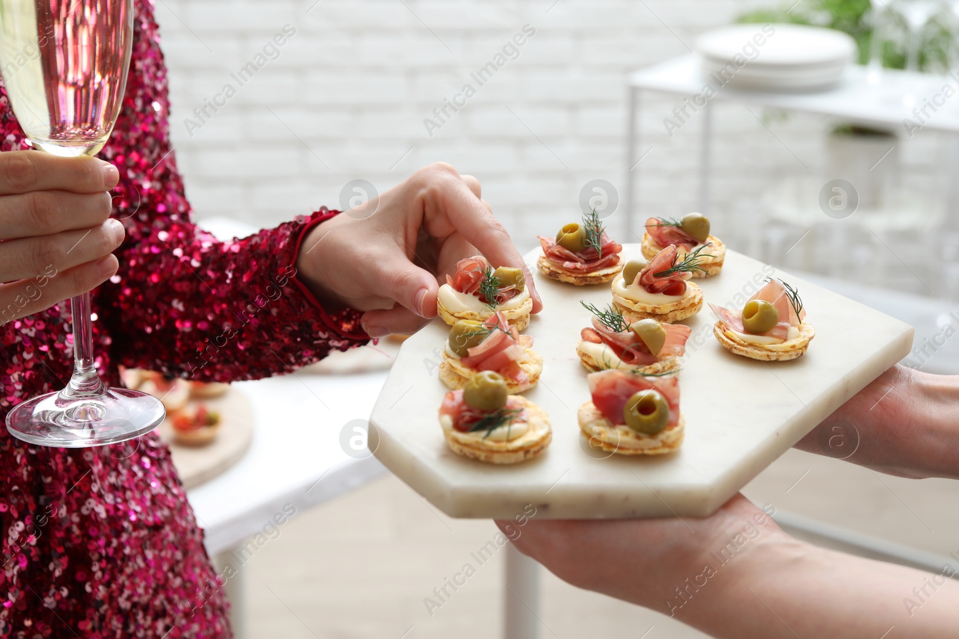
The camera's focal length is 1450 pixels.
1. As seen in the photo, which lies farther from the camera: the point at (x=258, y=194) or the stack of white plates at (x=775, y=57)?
the point at (x=258, y=194)
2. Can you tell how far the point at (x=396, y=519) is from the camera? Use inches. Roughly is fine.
Estimated at 103 inches.
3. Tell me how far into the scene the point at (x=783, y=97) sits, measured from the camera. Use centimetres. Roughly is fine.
I'd estimate 233 centimetres.
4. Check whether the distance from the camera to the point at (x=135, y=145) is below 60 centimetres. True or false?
false
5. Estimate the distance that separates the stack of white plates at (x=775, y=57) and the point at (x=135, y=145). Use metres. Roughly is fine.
~1.40 metres
